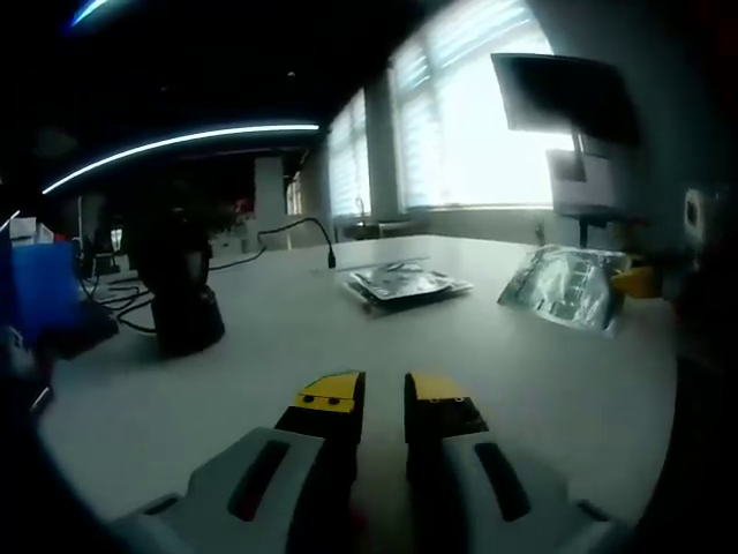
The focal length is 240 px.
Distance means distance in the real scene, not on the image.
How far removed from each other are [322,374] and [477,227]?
5.247 feet

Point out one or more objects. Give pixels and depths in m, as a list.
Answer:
- scanner (179, 293): 0.182 m
- counter (346, 334): 0.264 m

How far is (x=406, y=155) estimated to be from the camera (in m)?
2.115

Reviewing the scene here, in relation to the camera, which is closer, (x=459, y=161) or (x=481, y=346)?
(x=481, y=346)

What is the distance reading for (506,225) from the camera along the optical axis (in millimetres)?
1334

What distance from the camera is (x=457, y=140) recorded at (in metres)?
1.551

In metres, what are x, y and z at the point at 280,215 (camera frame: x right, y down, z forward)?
(-2.058, -1.183, 4.884)

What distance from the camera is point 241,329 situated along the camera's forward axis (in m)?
0.288

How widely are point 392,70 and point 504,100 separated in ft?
6.595

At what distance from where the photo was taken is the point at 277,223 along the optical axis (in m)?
4.865

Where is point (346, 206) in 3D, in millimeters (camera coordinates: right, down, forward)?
(-435, -940, 3475)

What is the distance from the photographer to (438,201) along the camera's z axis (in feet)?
6.118

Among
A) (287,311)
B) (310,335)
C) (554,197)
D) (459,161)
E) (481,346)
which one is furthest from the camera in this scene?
(459,161)

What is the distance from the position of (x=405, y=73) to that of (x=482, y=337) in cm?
256.9

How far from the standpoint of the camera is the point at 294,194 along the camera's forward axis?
5.092 meters

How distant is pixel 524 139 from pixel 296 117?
3242mm

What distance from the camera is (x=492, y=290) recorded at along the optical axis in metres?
0.351

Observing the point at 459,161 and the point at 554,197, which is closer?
the point at 554,197
